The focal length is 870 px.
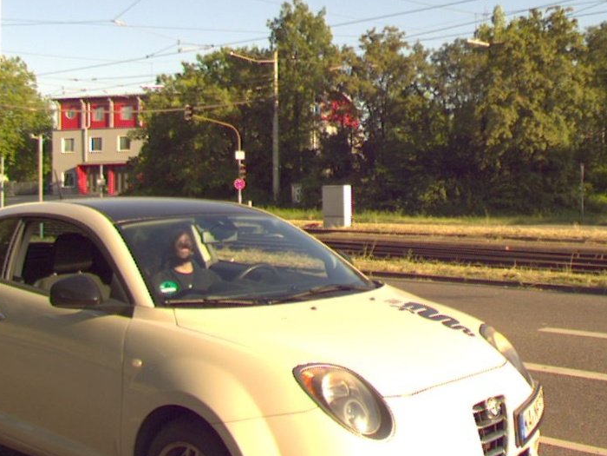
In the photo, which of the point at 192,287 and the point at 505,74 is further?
the point at 505,74

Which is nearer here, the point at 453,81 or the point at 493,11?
the point at 493,11

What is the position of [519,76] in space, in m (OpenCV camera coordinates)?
(11.56, -7.83, 44.95)

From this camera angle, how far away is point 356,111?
53.5 meters

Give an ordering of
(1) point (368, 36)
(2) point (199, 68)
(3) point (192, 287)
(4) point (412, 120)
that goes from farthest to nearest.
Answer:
(2) point (199, 68) → (4) point (412, 120) → (1) point (368, 36) → (3) point (192, 287)

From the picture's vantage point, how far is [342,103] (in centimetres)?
5855

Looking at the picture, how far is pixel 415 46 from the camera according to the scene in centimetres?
5918

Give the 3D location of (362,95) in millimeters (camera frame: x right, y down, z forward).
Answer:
(3647, -7824, 51863)

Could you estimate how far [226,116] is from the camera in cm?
6155

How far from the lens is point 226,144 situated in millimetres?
66599

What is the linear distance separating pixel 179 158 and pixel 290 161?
12.2 meters

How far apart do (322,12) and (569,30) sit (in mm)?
20143

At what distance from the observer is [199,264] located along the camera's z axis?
17.0 ft

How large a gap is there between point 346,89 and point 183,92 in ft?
57.3

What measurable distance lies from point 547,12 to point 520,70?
3901 mm

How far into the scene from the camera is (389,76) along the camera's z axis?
53.9m

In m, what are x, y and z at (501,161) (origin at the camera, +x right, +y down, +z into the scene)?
(11.85, -3.82, 50.70)

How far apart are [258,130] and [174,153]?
15.9m

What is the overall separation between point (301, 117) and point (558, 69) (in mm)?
21885

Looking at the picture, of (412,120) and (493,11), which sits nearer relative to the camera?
(493,11)

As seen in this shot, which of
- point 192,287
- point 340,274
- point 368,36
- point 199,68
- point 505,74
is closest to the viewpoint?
point 340,274

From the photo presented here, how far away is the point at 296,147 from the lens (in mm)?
61768

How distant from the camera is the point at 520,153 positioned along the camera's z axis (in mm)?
47241
